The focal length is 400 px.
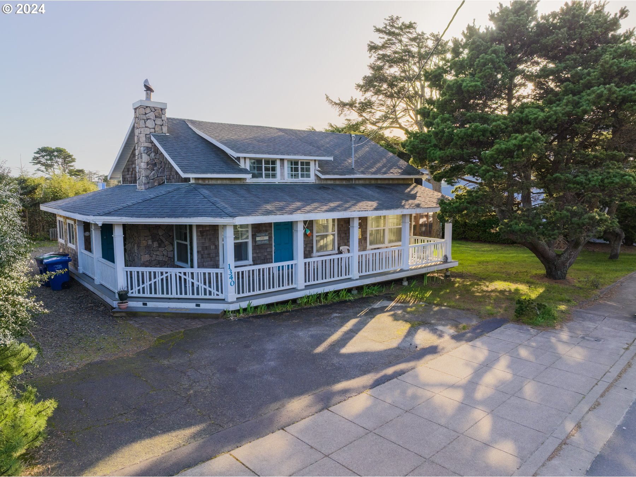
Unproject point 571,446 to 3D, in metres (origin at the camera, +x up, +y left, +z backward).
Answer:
(-2.69, -3.28, -5.21)

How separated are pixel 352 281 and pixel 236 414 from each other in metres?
7.57

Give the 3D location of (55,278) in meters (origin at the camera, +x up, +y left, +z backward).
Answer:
(-1.34, 8.78, -13.43)

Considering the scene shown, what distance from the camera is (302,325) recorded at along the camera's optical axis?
10086 mm

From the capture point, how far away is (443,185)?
1480 inches

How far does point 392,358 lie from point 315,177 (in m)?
9.07

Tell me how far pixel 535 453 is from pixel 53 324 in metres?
10.5

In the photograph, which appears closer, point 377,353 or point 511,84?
point 377,353

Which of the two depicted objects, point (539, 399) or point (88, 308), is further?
point (88, 308)

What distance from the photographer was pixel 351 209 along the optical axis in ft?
42.2

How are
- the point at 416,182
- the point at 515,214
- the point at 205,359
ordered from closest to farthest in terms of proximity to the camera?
1. the point at 205,359
2. the point at 515,214
3. the point at 416,182

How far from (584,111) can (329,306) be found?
937 centimetres

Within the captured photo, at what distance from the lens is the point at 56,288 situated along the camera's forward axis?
44.1ft

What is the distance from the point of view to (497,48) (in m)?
13.1

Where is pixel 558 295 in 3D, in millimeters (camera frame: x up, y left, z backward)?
(-1854, -7776, -12977)

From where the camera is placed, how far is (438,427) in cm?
555

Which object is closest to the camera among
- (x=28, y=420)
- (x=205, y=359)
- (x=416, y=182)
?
(x=28, y=420)

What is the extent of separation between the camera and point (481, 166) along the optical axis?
13281 millimetres

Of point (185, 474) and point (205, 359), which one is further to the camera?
point (205, 359)

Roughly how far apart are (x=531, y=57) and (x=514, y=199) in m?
4.83

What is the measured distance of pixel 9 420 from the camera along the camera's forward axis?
4.14 m

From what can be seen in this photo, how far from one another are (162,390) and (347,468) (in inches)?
139

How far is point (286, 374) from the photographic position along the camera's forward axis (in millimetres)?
7277
